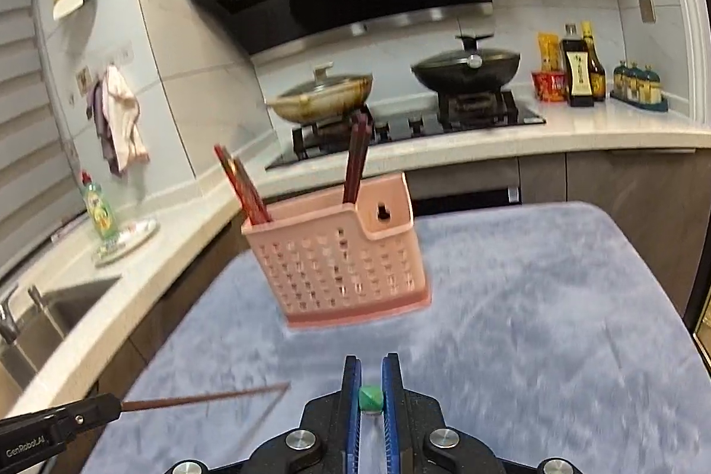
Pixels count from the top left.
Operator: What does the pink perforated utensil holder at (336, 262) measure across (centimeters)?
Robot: 18.1 cm.
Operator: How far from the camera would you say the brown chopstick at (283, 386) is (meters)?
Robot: 0.377 m.
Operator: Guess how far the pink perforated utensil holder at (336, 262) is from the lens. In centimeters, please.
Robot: 39.6 cm.
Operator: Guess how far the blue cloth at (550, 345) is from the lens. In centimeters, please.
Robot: 32.5 cm.
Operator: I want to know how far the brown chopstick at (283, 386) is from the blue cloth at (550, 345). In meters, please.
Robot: 0.279 m.
